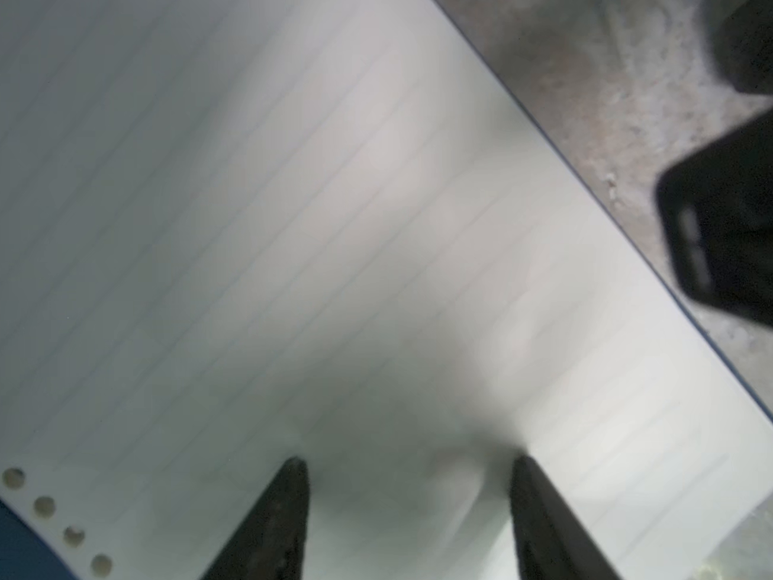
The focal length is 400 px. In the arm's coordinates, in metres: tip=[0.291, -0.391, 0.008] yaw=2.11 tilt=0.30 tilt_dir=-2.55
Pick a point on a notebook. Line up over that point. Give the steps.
Notebook: at (225, 235)
Spot straight below the gripper: (410, 463)
Gap right in the picture ≈ -0.042 m
Gap up in the picture ≈ 0.053 m
Picture right, in the arm's axes = (cos(yaw), sin(yaw)) = (cos(2.11), sin(2.11)) = (-0.513, 0.858)
Picture up, in the arm's axes = (-sin(yaw), cos(yaw)) = (-0.858, -0.513)
Move = gap right * picture right + gap up * picture up = -0.042 * (-0.513, 0.858) + 0.053 * (-0.858, -0.513) = (-0.024, -0.063) m
Target = tip + move = (0.291, -0.391) + (-0.024, -0.063) = (0.267, -0.454) m
Length of the move = sqrt((-0.024)^2 + (-0.063)^2) = 0.067 m
Already lined up (within 0.02 m)? 0.067 >= 0.02, so no
